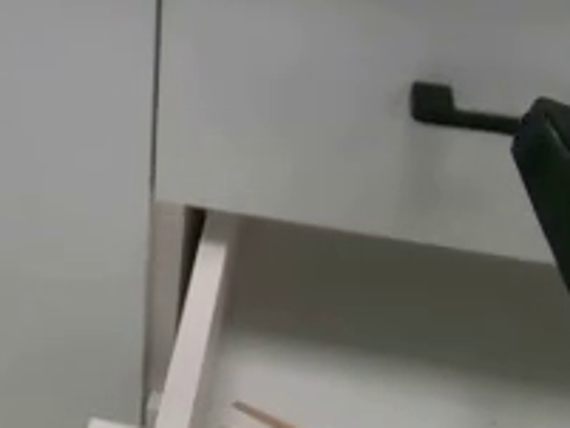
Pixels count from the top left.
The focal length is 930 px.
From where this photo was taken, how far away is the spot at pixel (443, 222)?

Roughly 56.9 cm.

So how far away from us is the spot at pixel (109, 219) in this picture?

Roughly 58.8 cm.

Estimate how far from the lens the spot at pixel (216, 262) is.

Roughly 59.5 cm.

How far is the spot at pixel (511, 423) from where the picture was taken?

Roughly 71.4 cm.

